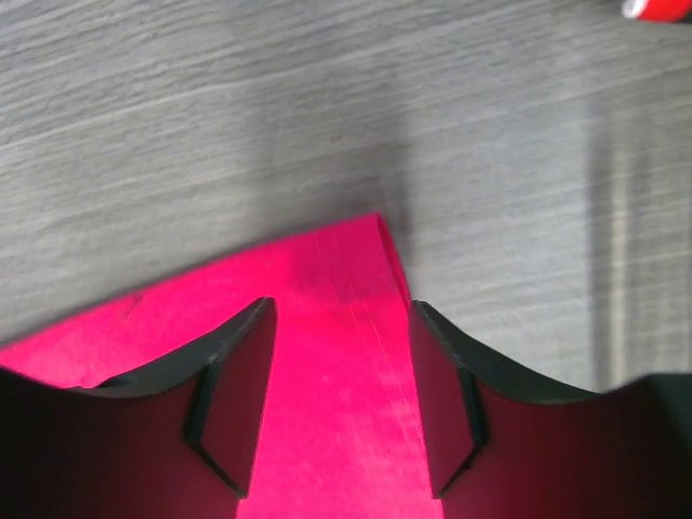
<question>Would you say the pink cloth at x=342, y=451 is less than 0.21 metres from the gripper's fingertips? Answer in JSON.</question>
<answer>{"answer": true}</answer>
